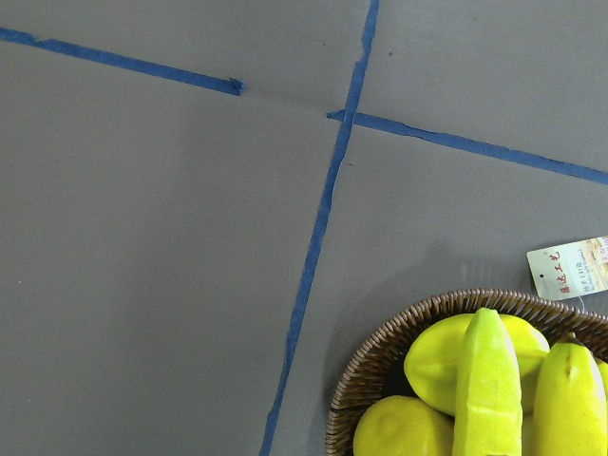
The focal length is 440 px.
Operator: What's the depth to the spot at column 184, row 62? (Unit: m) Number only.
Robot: 0.36
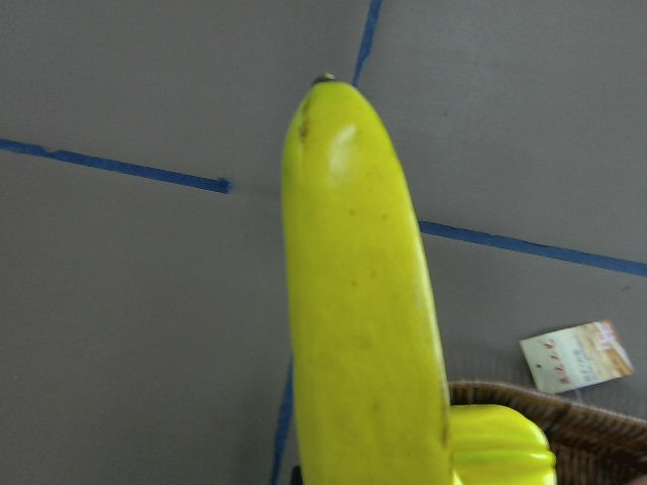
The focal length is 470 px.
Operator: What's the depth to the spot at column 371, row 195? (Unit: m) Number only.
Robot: 0.13
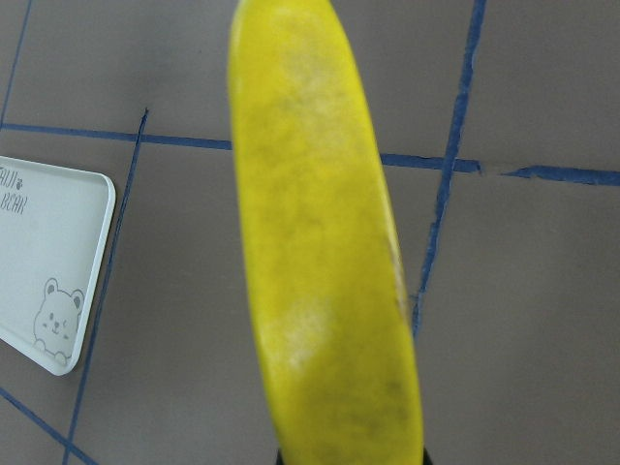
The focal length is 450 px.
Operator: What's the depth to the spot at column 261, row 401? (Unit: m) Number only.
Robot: 0.42
